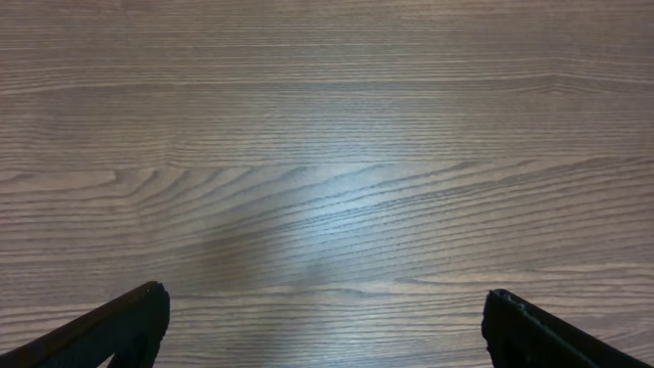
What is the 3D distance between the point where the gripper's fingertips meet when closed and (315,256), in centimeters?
23.8

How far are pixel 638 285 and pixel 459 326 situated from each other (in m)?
0.21

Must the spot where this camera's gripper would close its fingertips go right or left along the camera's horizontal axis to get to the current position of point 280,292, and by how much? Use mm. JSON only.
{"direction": "left", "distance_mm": 45}

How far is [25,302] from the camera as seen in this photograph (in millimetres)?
294

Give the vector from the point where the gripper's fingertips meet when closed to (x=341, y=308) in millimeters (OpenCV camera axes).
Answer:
(14, 87, 230)

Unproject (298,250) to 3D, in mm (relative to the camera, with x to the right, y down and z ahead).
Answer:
(-29, 65, 329)

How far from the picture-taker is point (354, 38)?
14.62 inches

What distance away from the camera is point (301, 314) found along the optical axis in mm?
320

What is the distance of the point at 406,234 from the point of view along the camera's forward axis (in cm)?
34.4

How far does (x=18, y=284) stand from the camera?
0.30 m

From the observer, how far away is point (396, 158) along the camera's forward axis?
0.35 metres

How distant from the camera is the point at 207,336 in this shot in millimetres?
307

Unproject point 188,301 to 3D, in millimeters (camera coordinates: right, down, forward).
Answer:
(-131, 109, 310)

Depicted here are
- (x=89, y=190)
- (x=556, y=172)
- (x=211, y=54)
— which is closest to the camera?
(x=89, y=190)

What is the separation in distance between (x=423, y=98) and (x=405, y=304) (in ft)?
0.72

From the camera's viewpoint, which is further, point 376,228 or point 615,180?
point 615,180

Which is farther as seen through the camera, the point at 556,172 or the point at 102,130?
the point at 556,172

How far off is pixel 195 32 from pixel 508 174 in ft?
1.23

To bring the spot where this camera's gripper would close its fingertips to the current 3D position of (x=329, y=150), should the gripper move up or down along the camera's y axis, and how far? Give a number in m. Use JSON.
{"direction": "up", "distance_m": 0.069}

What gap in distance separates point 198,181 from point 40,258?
15.5 centimetres

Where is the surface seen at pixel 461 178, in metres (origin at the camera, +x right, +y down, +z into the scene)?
(0.145, -0.007, 0.361)

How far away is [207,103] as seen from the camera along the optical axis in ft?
1.12

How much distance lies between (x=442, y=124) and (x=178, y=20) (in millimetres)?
307

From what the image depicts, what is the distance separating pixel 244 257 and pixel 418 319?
0.18 meters

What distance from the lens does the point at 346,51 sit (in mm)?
368

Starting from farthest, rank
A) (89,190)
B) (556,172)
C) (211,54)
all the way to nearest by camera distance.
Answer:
(556,172) → (211,54) → (89,190)
